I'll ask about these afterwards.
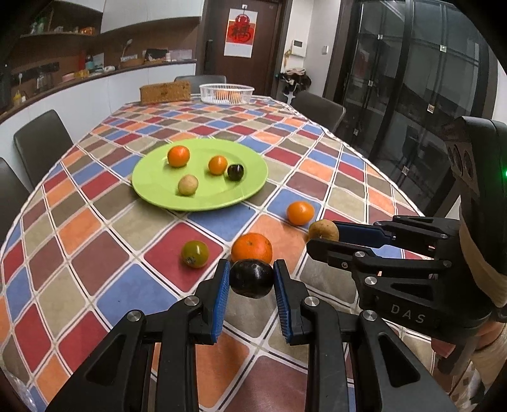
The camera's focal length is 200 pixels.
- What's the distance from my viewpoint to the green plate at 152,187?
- 25.1 cm.
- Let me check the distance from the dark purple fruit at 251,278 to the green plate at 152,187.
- About 21.5 cm apart.
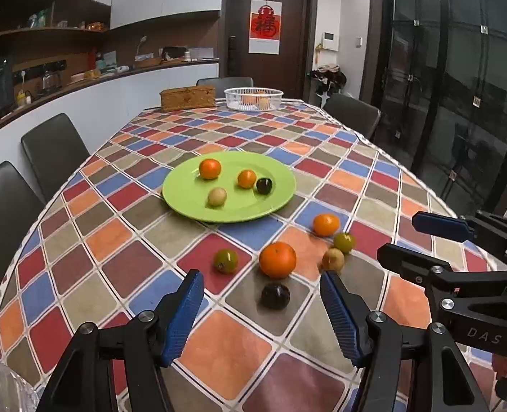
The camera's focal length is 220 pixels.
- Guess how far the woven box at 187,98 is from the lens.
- I'd say 88.0 cm.
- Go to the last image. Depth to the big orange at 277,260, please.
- Somewhere near 21.6 cm.
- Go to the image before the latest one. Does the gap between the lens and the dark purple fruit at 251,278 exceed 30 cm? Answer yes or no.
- no
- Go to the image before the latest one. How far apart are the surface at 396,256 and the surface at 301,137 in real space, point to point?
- I'd say 40.8 cm.
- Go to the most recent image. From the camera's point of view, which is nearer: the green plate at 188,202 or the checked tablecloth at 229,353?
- the checked tablecloth
